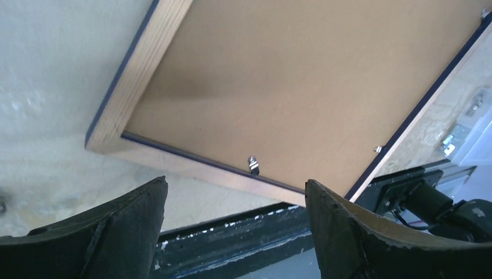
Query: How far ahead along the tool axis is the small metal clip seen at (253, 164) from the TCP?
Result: Around 7.0 cm forward.
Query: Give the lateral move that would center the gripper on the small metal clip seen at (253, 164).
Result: It comes to 1.2 cm right.
